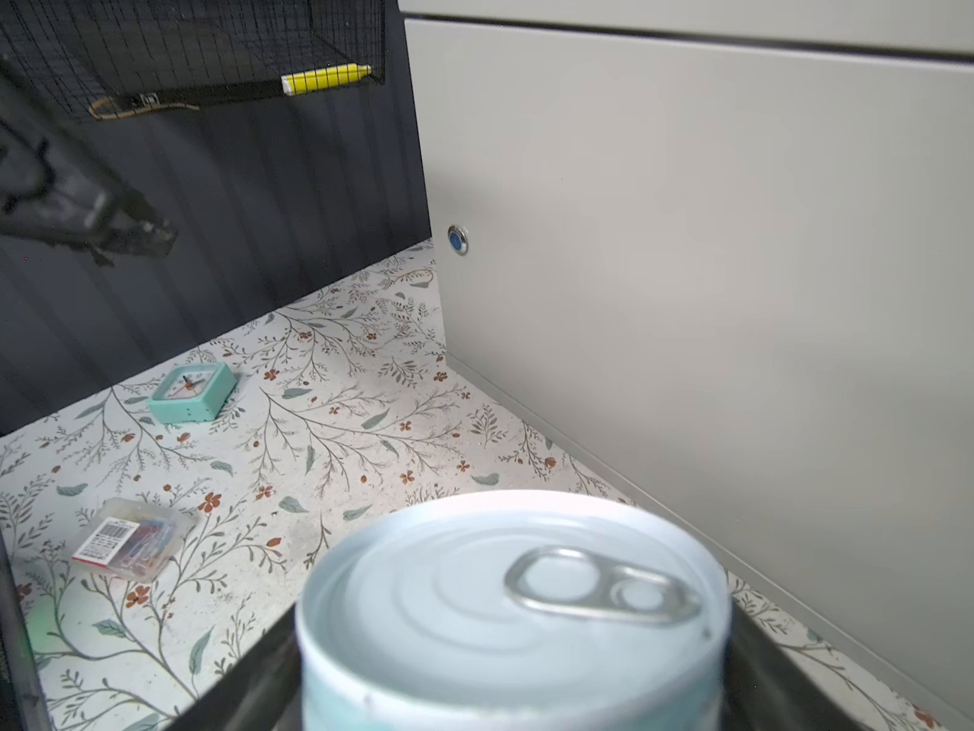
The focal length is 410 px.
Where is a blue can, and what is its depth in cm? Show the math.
Position in the image: (510, 610)
Edge pixels: (297, 610), (730, 610)
Size in pixels = 730 - 297 = 433 px
Actual size ≈ 7.8 cm
Distance = focal length * actual size / size in pixels = 410 * 7.8 / 433 = 7.4 cm
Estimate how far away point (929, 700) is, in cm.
26.8
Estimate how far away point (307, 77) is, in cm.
43.7
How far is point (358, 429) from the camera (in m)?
0.444
